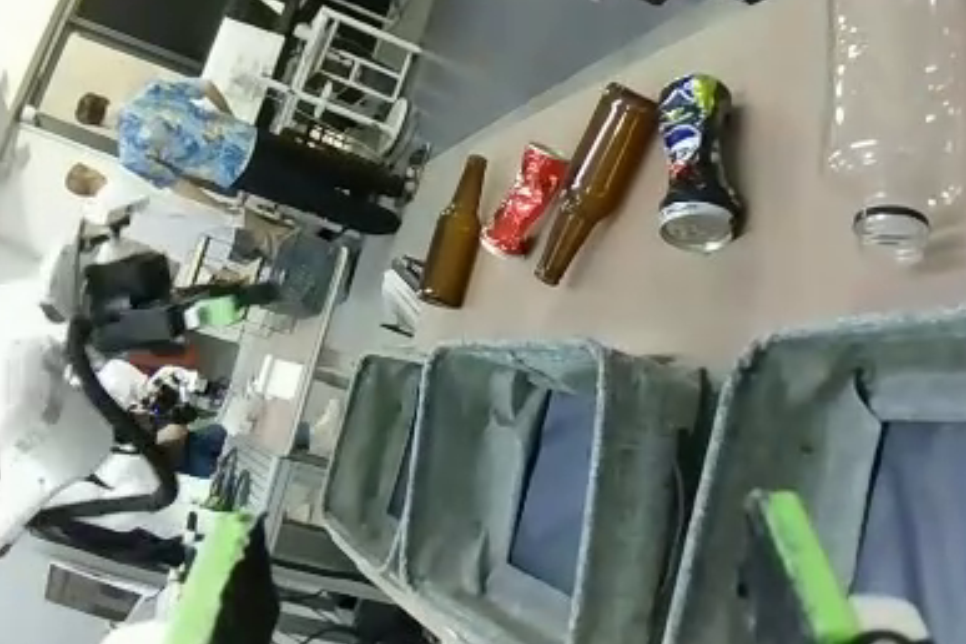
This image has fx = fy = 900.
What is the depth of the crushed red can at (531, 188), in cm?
96.3
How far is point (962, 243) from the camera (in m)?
0.438
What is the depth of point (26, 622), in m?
3.836
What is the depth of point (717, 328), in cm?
61.6
